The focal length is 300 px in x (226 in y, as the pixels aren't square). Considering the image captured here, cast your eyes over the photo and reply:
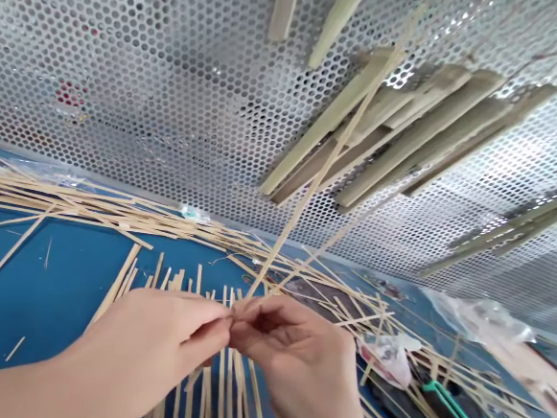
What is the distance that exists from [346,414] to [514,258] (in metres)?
0.831

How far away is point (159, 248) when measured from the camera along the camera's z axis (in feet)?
1.285

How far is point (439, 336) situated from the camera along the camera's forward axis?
0.665 m

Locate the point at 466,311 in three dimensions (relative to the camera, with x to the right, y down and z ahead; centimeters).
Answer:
(44.6, 35.0, 92.2)

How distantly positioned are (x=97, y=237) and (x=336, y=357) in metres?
0.307

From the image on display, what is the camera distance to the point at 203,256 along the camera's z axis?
17.16 inches

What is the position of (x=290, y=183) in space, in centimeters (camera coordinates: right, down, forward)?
(1.3, -5.2, 55.2)

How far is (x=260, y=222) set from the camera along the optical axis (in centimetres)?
61.5

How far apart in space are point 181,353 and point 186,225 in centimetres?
38.5

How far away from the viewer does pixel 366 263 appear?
763 millimetres

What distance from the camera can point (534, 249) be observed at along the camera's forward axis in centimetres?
84.1

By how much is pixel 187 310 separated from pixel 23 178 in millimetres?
390

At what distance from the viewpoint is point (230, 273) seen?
1.452 feet

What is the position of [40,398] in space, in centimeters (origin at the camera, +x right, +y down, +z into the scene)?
(-9.1, 10.1, 8.3)

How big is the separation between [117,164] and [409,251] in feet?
2.089

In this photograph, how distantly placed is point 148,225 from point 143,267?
0.108 meters

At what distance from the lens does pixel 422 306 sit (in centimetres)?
78.7

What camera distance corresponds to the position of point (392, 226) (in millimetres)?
697
